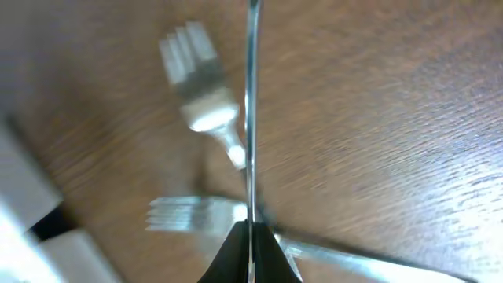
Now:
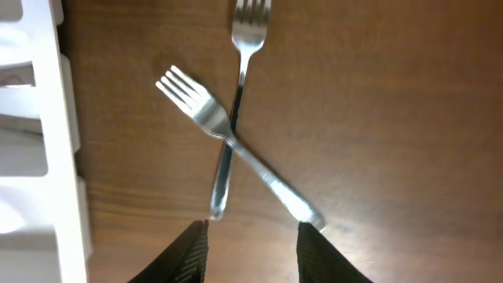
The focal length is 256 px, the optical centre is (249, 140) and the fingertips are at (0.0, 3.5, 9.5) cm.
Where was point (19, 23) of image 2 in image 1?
out of view
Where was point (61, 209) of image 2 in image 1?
out of view
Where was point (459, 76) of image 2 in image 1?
out of view
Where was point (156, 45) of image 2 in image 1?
[138, 174]
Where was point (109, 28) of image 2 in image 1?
[92, 182]
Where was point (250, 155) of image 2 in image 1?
[310, 247]
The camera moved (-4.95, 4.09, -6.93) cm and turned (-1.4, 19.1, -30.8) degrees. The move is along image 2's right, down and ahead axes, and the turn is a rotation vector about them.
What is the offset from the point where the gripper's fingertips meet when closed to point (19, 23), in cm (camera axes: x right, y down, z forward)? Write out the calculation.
In image 1: out of view, so can't triangulate
Estimated depth ≈ 15.9 cm
Right of the camera = (x - centre x) * depth / focal length = (19 - 249) * 15.9 / 256 = -14.3 cm
Down from the camera = (y - centre y) * depth / focal length = (23 - 140) * 15.9 / 256 = -7.3 cm
From the fingertips = (right, down, depth) - fingertips = (-14.3, -7.3, 15.9) - (0.0, 3.5, 9.5) = (-14.3, -10.8, 6.4) cm
Between the fingers? no
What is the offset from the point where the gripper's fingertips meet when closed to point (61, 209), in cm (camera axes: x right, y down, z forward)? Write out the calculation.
In image 1: out of view, so can't triangulate
Estimated depth ≈ 17.9 cm
Right of the camera ≈ -13.3 cm
Down from the camera ≈ 4.9 cm
From the fingertips = (right, down, depth) - fingertips = (-13.3, 4.9, 17.9) - (0.0, 3.5, 9.5) = (-13.3, 1.4, 8.4) cm
Between the fingers? no
